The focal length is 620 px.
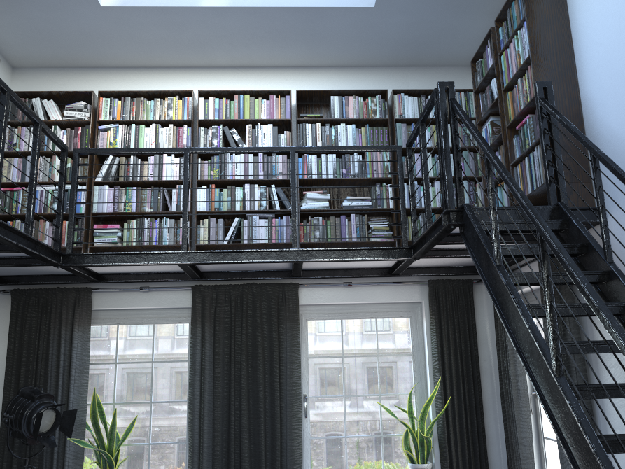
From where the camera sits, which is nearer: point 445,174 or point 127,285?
point 445,174

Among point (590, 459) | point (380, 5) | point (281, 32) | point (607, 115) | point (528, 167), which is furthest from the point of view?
point (281, 32)

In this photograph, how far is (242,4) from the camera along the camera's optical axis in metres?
5.03

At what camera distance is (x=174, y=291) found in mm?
5555

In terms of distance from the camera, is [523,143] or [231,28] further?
[231,28]

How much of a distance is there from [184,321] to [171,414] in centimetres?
80

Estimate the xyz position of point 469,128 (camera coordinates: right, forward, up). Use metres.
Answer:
(0.87, 3.41, 0.59)

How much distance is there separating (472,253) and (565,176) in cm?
88

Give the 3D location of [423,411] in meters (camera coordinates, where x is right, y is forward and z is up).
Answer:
(0.93, 5.21, -1.48)

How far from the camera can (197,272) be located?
5.47 meters

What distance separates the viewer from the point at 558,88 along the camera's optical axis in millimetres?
3915

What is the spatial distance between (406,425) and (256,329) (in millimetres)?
1514

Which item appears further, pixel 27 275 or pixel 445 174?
pixel 27 275

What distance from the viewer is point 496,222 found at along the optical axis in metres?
3.09

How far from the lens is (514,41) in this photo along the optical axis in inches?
169

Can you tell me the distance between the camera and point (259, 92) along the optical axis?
5.71 meters

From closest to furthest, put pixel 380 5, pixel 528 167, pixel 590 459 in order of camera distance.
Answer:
pixel 590 459 < pixel 528 167 < pixel 380 5

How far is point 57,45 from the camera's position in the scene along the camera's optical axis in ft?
18.3

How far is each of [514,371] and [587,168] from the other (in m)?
1.87

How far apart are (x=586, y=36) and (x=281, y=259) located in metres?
2.57

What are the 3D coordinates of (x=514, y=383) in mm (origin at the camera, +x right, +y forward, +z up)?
(1590, 4911, -1172)

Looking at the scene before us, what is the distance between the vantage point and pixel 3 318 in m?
5.45

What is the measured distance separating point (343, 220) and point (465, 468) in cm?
232
